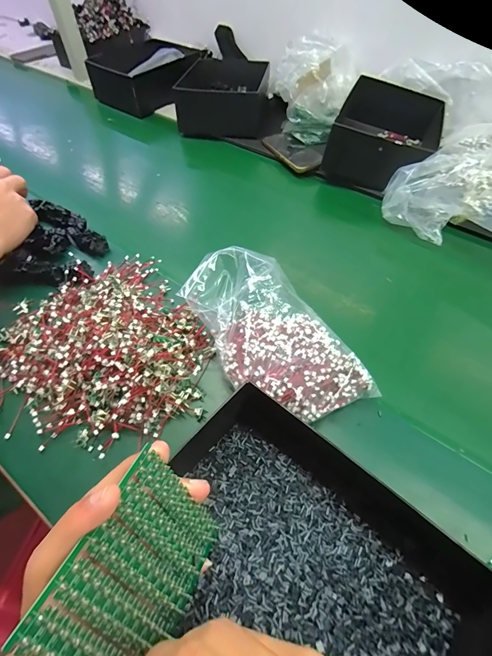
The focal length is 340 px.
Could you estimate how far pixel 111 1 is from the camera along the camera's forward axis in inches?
40.26

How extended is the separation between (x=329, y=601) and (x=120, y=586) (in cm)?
16.5

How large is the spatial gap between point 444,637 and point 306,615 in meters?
0.101

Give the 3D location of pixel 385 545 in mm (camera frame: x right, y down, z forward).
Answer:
(112, 174, 274)

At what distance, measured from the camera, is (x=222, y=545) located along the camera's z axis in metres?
0.258

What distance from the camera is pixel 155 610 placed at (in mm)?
173

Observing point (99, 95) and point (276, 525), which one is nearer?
point (276, 525)

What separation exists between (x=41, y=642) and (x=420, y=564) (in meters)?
0.265

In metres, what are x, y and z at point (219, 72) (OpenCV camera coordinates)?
(-0.071, -0.673, 0.899)

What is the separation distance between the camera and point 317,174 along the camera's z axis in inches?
27.11

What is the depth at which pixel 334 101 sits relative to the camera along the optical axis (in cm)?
77.3

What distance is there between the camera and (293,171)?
70.0cm

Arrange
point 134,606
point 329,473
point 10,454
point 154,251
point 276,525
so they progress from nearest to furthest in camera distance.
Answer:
point 134,606 < point 276,525 < point 329,473 < point 10,454 < point 154,251

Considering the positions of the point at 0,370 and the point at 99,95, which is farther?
the point at 99,95

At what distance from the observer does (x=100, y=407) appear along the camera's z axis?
379 mm

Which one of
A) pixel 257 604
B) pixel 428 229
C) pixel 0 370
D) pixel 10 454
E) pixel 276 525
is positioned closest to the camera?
pixel 257 604

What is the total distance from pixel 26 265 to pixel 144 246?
0.955m

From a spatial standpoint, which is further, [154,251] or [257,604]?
[154,251]

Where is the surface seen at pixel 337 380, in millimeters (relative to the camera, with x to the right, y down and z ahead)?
(98, 56, 365)

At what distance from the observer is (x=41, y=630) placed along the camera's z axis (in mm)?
131

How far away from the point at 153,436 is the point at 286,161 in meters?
0.604

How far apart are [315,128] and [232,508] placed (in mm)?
795

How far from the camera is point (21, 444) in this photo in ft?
1.219
